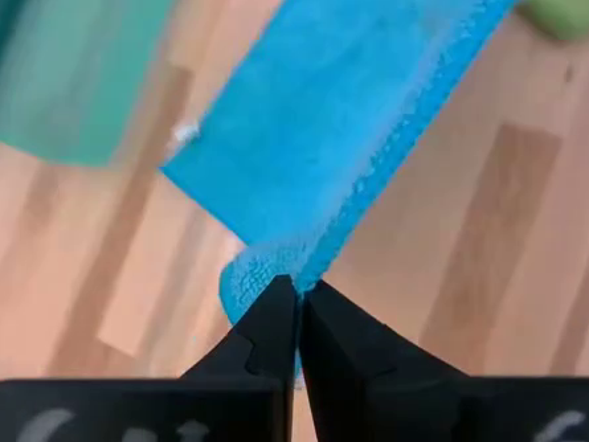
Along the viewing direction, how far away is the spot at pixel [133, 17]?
41.1 cm

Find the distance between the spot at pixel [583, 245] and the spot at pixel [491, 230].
6.3 cm

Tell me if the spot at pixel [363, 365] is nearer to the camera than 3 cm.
no

